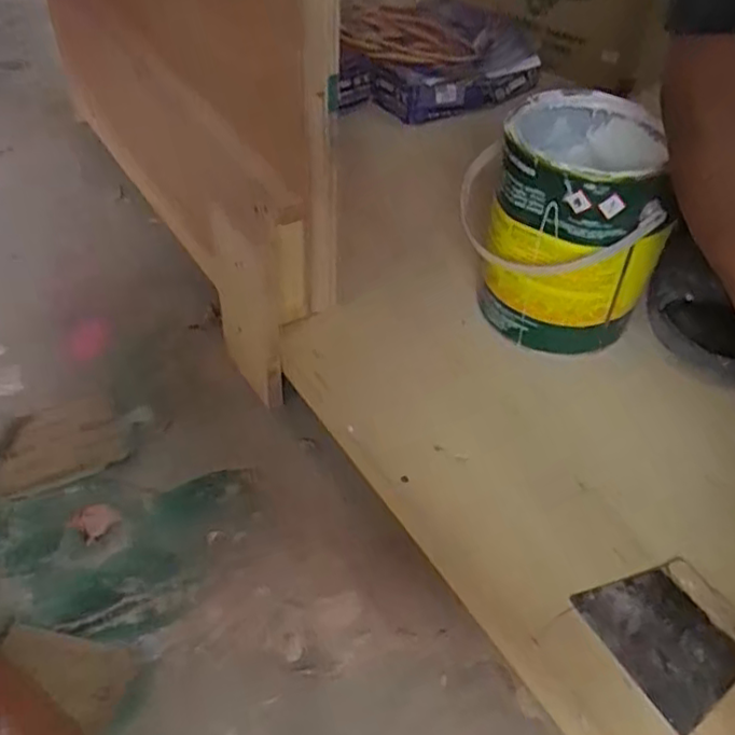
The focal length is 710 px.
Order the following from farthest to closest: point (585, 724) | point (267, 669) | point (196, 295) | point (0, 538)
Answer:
point (196, 295)
point (0, 538)
point (267, 669)
point (585, 724)

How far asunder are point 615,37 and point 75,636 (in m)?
1.06

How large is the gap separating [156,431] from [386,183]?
64.9 centimetres

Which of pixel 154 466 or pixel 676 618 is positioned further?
pixel 154 466

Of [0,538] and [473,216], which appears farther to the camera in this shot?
[473,216]

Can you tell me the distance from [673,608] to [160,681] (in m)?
0.41

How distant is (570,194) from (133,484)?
1.654ft

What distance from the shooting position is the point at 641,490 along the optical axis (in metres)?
0.60

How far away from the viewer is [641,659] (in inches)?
19.94

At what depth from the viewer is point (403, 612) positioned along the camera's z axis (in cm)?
63.7

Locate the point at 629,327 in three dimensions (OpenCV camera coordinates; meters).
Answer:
(0.273, -0.042, 0.736)

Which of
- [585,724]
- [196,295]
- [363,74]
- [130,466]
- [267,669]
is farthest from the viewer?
[363,74]

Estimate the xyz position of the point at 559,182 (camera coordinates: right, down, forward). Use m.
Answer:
(0.162, -0.155, 0.595)

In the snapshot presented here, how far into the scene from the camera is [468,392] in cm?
67.2

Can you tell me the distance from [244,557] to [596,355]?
15.66 inches

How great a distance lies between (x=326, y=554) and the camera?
0.68 m

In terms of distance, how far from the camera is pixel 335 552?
2.223 feet

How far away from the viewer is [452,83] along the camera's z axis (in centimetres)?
100.9

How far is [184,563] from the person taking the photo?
26.00 inches

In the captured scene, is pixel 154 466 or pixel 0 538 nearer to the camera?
pixel 0 538

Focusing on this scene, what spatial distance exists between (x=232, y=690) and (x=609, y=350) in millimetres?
475

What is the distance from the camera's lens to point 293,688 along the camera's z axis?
0.59 m

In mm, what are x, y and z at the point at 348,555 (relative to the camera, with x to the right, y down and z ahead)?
(-18, 180, 676)
